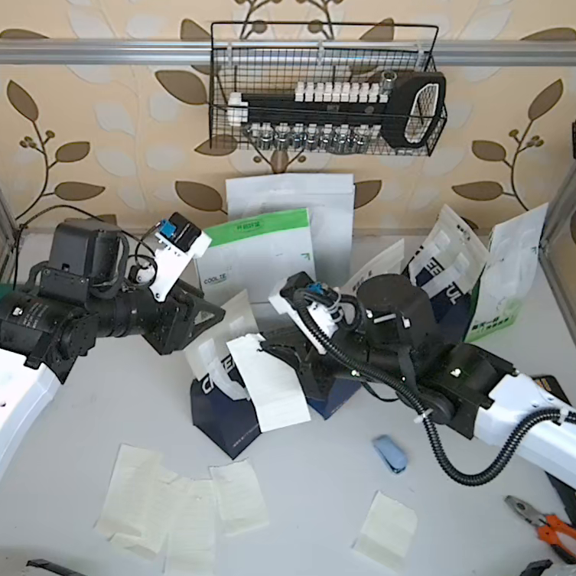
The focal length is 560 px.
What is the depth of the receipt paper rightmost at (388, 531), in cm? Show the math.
Physical span ≈ 9.0 cm
Opposite edges: (375, 559), (401, 503)
Span in pixels = √((401 − 375)² + (559 − 503)²) = 62 px
Distance = focal length × physical span ÷ span in pixels = 560 × 9.0 ÷ 62 = 81.3 cm
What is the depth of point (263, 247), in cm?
91.2
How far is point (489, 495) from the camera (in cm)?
86.5
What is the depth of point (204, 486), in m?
0.882
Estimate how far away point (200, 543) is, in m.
0.832
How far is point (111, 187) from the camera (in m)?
1.184
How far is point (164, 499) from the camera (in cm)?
86.6
